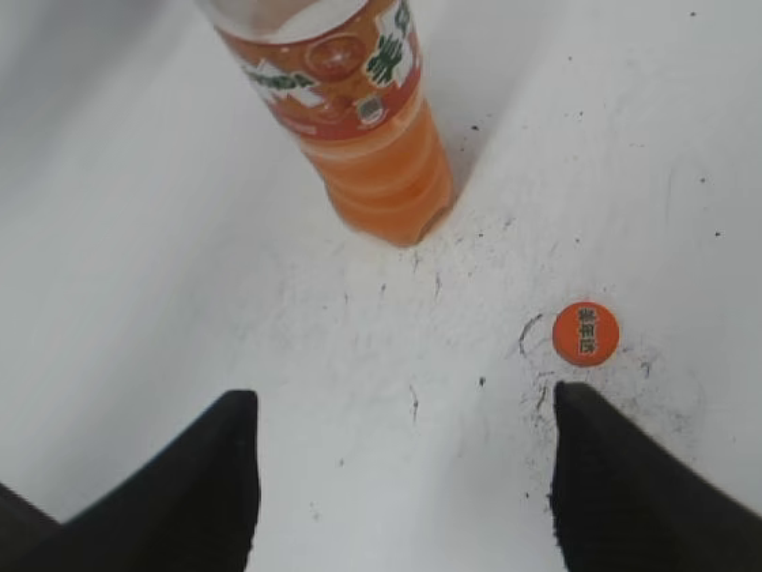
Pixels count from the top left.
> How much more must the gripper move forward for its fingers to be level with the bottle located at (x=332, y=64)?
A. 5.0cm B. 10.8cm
B. 10.8cm
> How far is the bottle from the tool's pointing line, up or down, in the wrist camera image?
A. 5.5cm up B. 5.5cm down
A. 5.5cm up
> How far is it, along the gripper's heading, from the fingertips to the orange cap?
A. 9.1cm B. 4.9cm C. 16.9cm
C. 16.9cm
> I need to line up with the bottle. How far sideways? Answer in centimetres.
1.9cm to the left.
